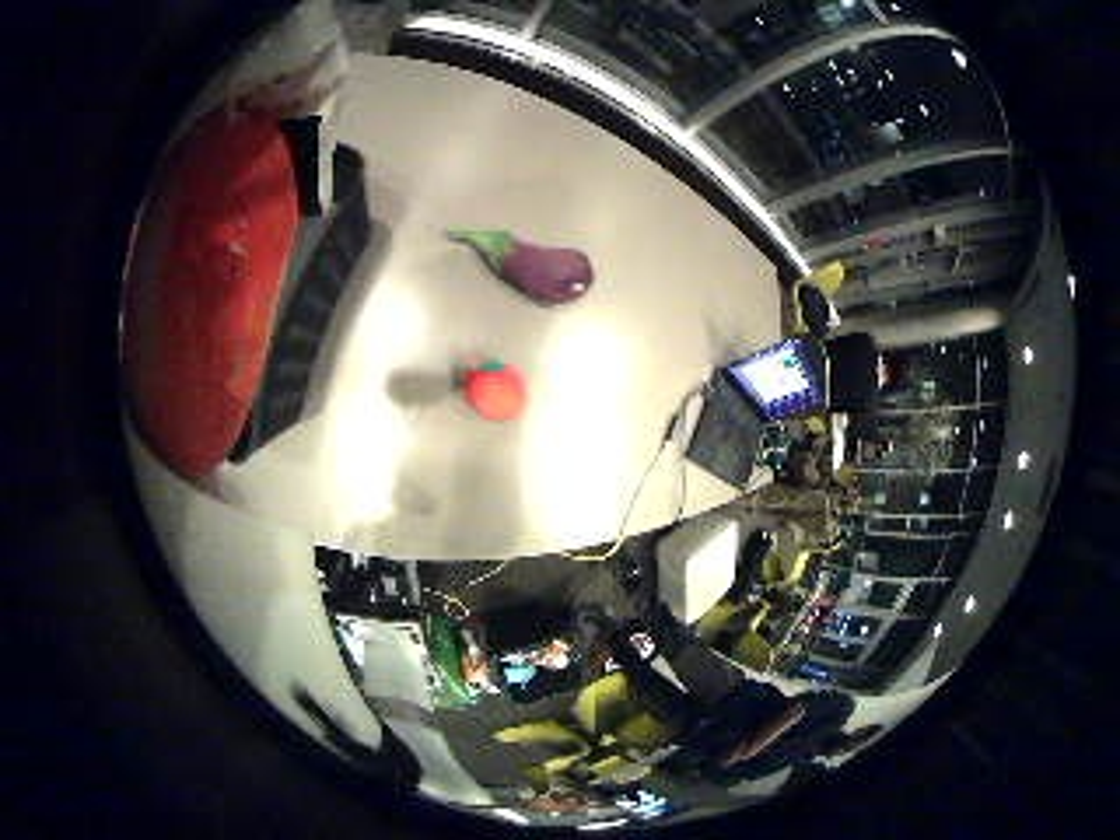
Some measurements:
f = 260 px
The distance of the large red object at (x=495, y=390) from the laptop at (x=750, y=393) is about 70.1 centimetres.
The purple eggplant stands 7.7 centimetres high.
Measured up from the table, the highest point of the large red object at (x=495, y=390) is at 6.5 centimetres.
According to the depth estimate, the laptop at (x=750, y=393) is 69.8 centimetres from the camera.
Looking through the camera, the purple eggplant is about 36.5 centimetres away.
